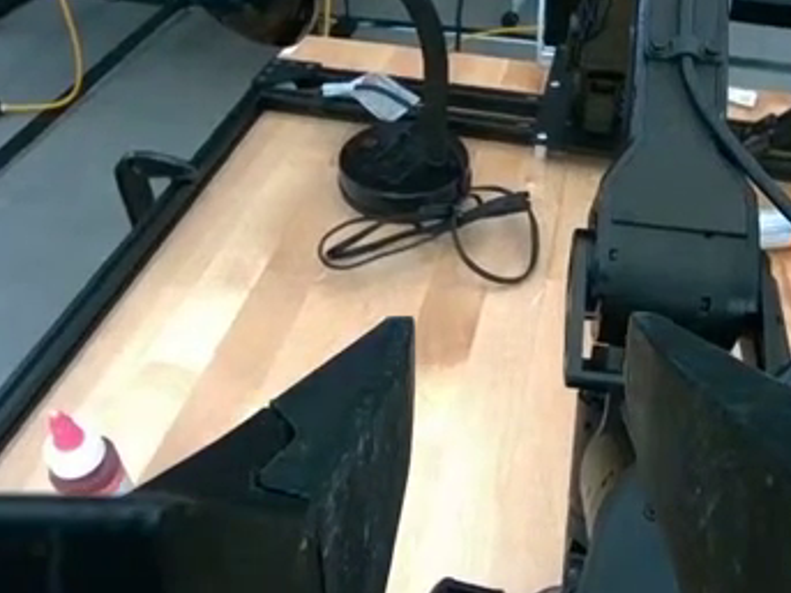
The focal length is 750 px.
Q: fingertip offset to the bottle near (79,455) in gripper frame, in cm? 21.3 cm left, 19.6 cm down, 23.1 cm forward.
